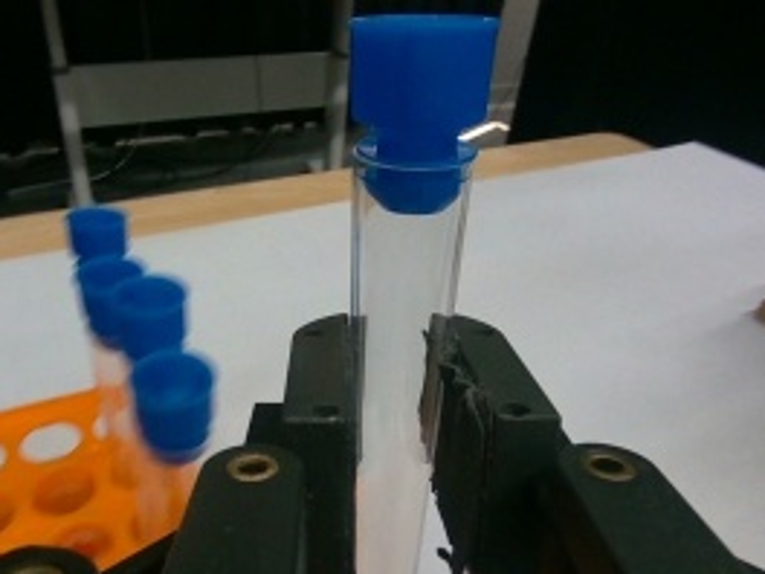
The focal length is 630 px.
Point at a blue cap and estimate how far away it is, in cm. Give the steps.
Location: (172, 375)
Opposite edges: (172, 352), (172, 462)
Size in pixels = 462 - 352 = 110 px
Real size ~ 2.2 cm
Depth = focal length * real size / size in pixels = 630 * 2.2 / 110 = 12.6 cm
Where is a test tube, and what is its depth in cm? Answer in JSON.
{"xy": [421, 56], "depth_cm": 5.7}
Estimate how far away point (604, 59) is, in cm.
130.2
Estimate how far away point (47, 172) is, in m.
1.942
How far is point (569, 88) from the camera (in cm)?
140.6
